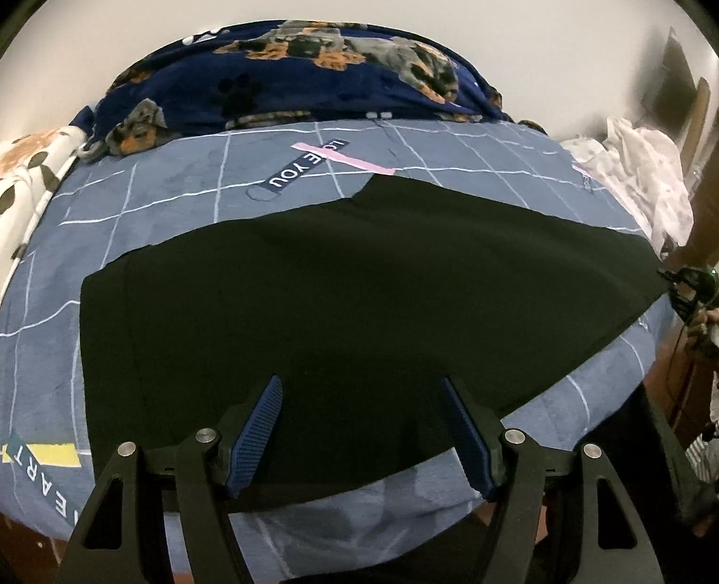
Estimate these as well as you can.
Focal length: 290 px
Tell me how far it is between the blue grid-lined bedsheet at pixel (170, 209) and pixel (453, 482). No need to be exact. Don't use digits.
thirty-four centimetres
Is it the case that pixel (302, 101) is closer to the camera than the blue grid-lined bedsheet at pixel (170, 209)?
no
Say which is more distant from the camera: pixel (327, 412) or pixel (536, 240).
pixel (536, 240)
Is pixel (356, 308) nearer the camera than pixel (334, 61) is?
yes
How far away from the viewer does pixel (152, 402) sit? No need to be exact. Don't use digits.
twelve centimetres
